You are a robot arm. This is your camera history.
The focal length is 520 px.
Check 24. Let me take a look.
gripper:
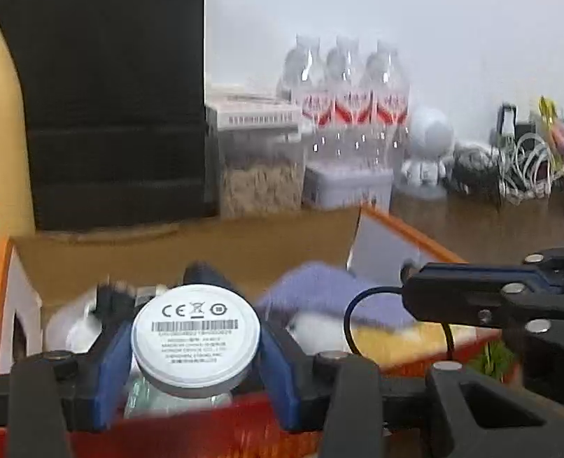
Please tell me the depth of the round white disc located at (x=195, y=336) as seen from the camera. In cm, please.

15.0 cm

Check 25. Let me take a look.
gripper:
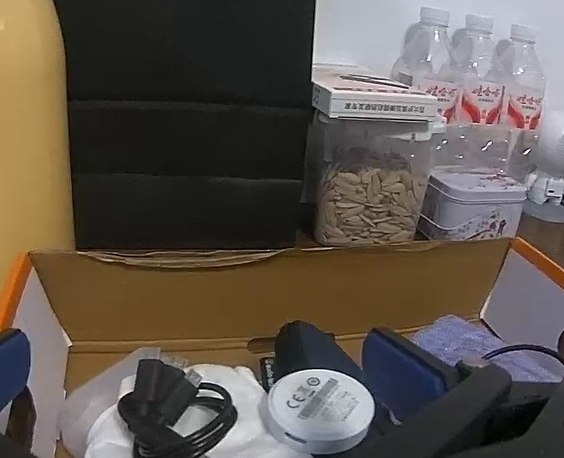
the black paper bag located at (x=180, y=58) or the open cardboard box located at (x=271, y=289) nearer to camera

the open cardboard box

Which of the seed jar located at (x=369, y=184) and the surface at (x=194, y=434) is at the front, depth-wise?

the surface at (x=194, y=434)

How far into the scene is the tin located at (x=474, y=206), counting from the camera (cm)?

48.0 cm

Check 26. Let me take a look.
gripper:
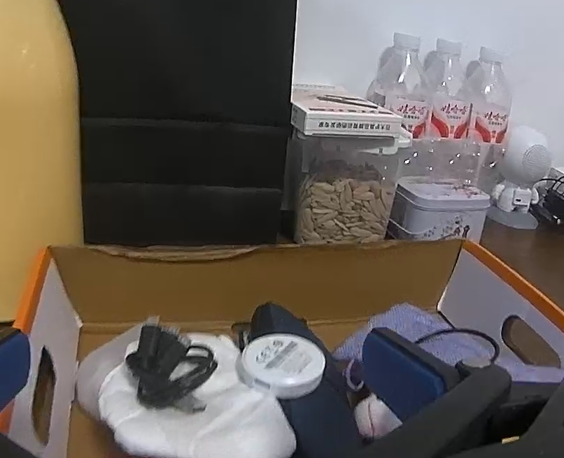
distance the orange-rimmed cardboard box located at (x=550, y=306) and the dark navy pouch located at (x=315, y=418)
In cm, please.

19.3 cm

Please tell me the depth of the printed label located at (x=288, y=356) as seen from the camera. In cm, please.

24.9 cm

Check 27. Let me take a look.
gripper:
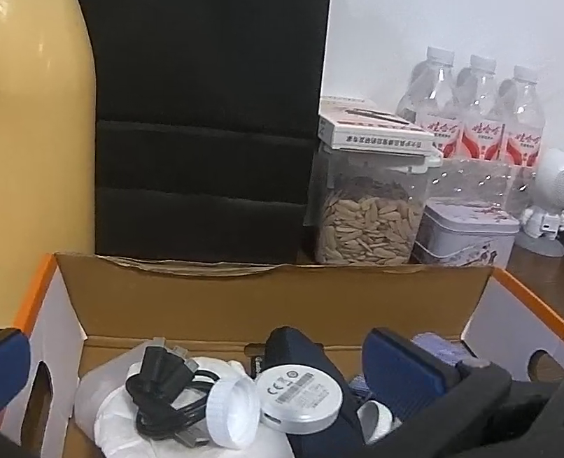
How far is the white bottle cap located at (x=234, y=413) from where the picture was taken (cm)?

19.7 cm

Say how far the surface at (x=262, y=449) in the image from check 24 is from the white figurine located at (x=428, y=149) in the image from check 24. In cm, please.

59.6 cm

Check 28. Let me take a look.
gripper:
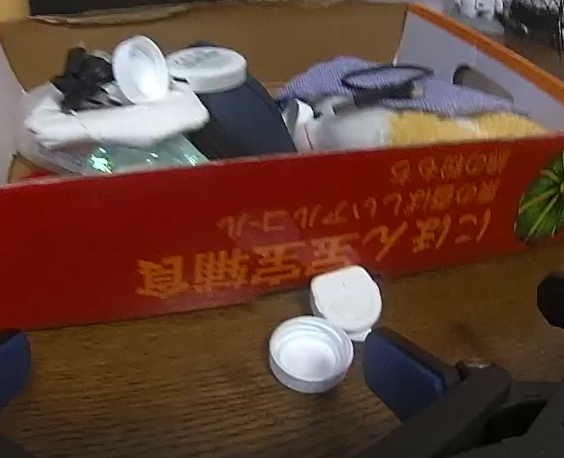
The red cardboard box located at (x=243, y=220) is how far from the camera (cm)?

17.8 cm

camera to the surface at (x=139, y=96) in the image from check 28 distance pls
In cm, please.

21.2 cm

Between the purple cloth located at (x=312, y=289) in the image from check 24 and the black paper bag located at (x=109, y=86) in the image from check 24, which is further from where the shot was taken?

the black paper bag

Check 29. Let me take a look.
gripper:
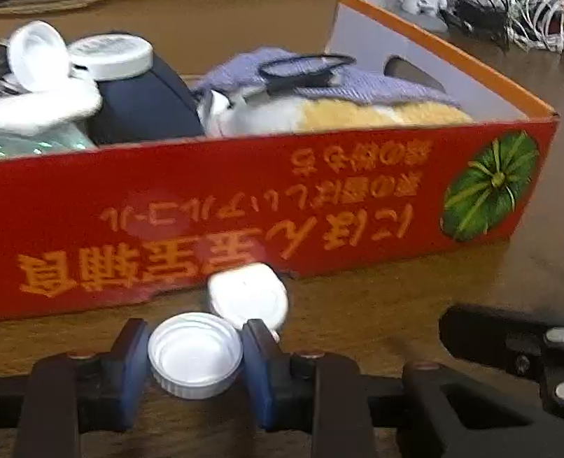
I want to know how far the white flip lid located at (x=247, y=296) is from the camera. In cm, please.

18.4 cm

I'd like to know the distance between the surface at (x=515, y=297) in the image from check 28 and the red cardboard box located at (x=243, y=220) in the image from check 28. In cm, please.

13.7 cm

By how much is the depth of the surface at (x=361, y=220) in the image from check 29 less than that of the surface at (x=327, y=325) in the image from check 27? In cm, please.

16.8 cm

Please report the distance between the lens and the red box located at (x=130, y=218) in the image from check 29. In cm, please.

16.0 cm

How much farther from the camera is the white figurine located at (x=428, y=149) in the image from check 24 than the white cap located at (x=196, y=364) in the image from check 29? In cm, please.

60.8 cm

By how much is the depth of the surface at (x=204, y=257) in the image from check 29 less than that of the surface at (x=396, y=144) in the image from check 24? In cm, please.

55.6 cm

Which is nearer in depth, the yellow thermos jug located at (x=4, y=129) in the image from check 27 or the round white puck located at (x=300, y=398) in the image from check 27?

the round white puck

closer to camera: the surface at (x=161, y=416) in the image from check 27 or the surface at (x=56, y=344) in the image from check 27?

the surface at (x=161, y=416) in the image from check 27

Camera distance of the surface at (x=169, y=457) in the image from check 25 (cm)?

16.2 cm

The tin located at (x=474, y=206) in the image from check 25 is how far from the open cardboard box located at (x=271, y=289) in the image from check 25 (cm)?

26.1 cm

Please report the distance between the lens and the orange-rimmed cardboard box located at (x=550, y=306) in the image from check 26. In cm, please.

31.8 cm

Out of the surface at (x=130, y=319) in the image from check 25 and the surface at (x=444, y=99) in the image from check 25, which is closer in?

the surface at (x=130, y=319) in the image from check 25

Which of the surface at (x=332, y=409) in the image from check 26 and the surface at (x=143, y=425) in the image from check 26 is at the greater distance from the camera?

the surface at (x=332, y=409) in the image from check 26

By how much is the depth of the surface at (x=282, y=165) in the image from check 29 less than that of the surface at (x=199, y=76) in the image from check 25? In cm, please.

23.1 cm

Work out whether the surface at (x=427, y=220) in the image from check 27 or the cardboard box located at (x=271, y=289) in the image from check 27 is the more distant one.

the surface at (x=427, y=220) in the image from check 27

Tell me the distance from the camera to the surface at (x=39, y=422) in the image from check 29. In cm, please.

7.2 cm

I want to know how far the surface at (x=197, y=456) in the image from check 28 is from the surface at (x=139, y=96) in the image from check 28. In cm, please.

14.6 cm

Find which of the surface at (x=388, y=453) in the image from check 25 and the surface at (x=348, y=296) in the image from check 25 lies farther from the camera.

the surface at (x=348, y=296) in the image from check 25

